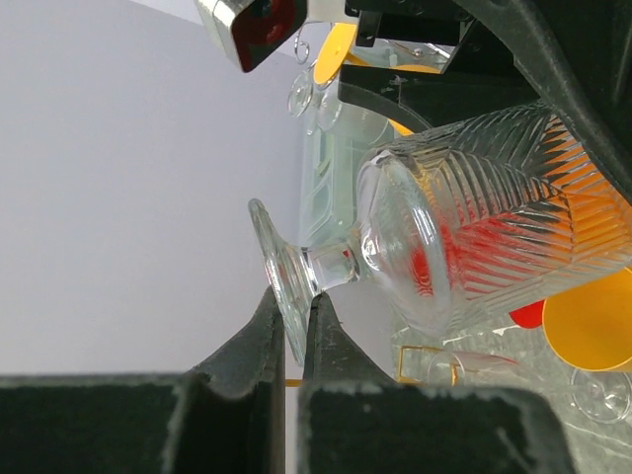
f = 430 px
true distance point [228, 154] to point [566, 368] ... 676 millimeters
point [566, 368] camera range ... 495 millimeters
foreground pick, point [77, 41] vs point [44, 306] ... point [44, 306]
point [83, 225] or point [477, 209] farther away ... point [83, 225]
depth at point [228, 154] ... 857 millimeters
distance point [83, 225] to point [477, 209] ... 745 millimeters
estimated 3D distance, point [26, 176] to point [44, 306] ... 223 millimeters
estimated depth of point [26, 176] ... 712 millimeters
